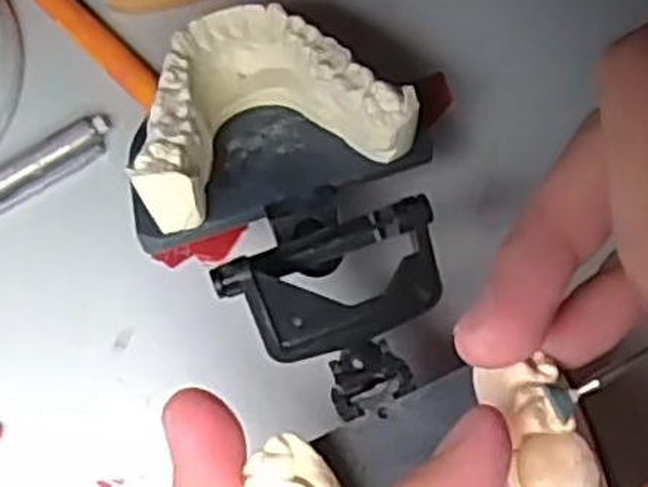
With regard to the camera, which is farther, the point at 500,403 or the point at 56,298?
the point at 56,298

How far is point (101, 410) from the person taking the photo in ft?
0.759

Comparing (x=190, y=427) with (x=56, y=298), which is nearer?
(x=190, y=427)

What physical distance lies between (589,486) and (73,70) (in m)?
0.187

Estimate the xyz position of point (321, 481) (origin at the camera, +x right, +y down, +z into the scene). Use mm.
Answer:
(0, 41, 156)

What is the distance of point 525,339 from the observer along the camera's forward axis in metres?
0.148

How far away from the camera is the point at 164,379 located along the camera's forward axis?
0.231 meters

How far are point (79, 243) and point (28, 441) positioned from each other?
52 mm

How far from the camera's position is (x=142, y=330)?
0.775 feet

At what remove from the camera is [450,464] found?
13.5 centimetres

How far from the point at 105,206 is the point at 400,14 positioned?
101mm

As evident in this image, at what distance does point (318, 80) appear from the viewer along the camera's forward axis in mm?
215

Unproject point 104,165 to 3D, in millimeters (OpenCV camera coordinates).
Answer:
(-60, -22, 252)

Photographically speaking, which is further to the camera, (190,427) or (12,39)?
(12,39)

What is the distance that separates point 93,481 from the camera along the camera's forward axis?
22.6cm

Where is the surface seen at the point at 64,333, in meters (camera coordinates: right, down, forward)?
(-0.067, 0.023, 0.239)

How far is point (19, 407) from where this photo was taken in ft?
0.769

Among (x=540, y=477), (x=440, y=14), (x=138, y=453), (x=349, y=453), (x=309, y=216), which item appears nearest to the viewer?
(x=540, y=477)

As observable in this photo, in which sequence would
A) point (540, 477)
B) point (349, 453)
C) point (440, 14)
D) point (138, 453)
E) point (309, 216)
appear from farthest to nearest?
point (440, 14) → point (138, 453) → point (309, 216) → point (349, 453) → point (540, 477)

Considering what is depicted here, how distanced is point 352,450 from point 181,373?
0.070 metres

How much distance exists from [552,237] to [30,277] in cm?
15.0

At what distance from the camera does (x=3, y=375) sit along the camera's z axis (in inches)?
9.35

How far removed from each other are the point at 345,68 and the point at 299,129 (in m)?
0.021
